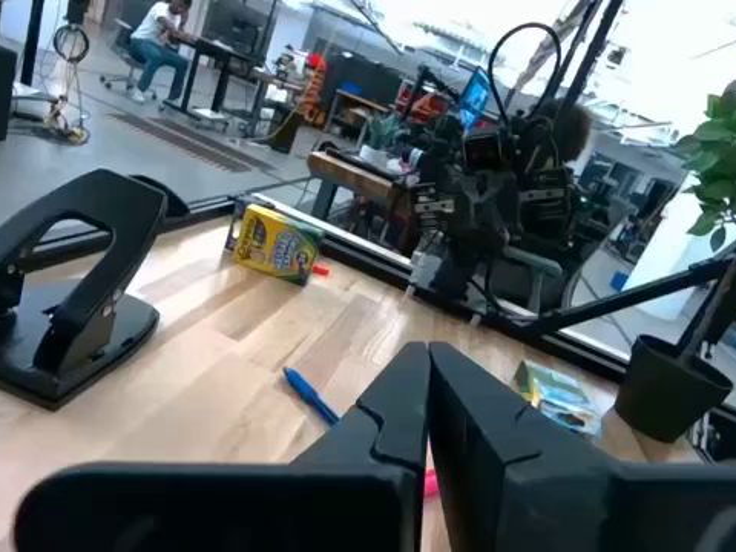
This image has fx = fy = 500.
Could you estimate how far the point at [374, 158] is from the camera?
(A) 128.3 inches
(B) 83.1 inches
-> (B)
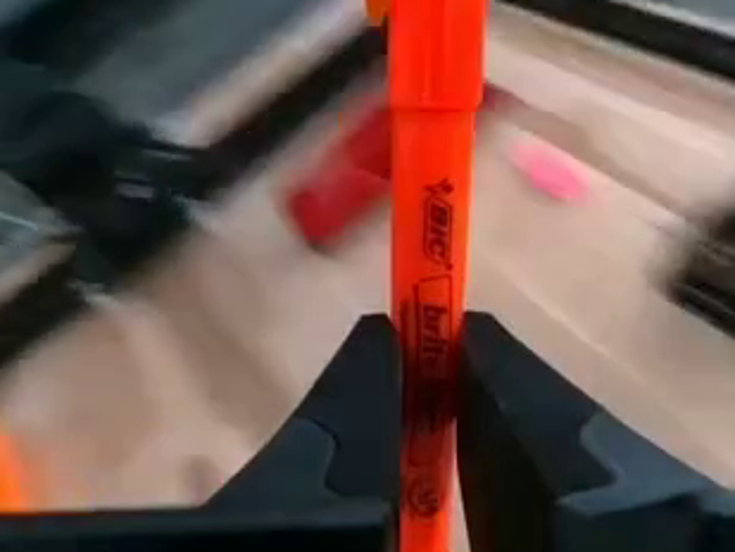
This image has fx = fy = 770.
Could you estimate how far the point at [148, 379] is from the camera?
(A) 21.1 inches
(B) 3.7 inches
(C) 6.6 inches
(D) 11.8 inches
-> (A)
